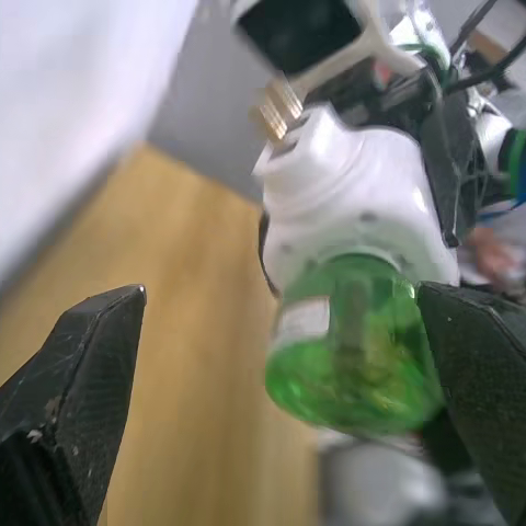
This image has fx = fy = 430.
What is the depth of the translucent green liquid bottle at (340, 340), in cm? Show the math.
Real span ≈ 4.4 cm
Edges: (321, 266), (365, 434)
Apparent span = √((365 − 321)² + (434 − 266)²) = 174 px
Distance from the camera = focal length × real span ÷ apparent span = 430 × 4.4 ÷ 174 = 10.9 cm
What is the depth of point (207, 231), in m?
0.540
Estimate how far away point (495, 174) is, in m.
0.293
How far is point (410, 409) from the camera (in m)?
0.102
